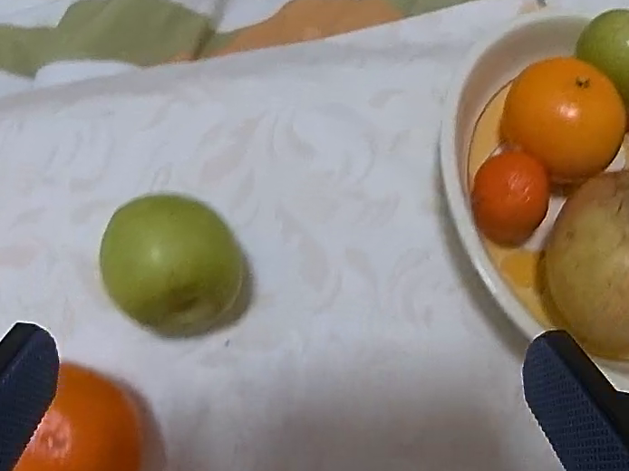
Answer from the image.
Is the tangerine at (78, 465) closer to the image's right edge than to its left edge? no
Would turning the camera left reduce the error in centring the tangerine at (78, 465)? yes
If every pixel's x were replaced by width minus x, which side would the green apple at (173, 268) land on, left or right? right
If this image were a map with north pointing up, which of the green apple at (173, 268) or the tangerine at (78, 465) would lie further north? the green apple
